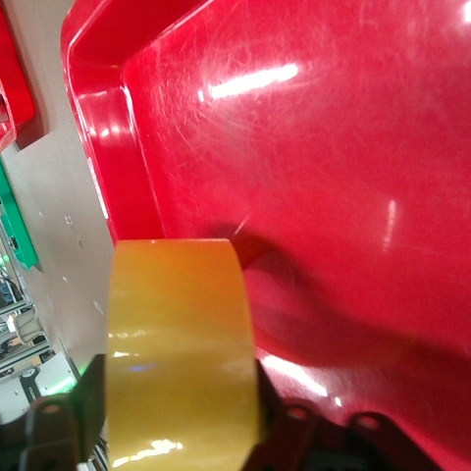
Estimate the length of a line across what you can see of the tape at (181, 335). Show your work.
True size: about 4.6 cm
Opposite edges: (106, 355), (253, 355)
Size in pixels = 253 - 106 = 147 px
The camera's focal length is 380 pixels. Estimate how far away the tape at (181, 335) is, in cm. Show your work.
Distance = focal length * true size / size in pixels = 380 * 4.6 / 147 = 11.9 cm
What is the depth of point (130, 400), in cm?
11.3
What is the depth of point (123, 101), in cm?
23.4
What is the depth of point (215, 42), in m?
0.15
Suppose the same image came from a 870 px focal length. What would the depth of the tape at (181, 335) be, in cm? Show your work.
Distance = focal length * true size / size in pixels = 870 * 4.6 / 147 = 27.2 cm
